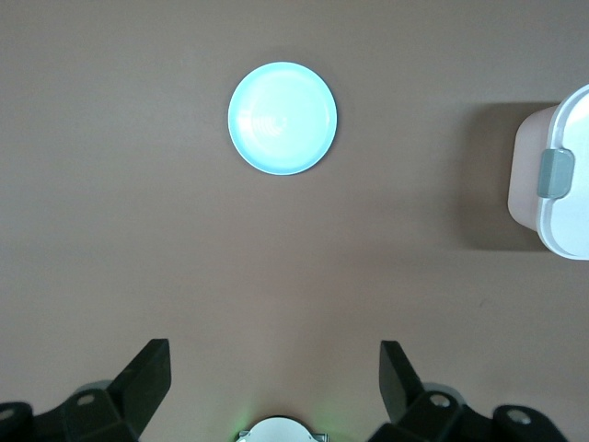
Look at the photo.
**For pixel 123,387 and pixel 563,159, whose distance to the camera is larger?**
pixel 563,159

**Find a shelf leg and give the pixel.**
not in this picture

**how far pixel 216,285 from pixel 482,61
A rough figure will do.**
61 cm

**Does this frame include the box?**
yes

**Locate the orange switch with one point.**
no orange switch visible

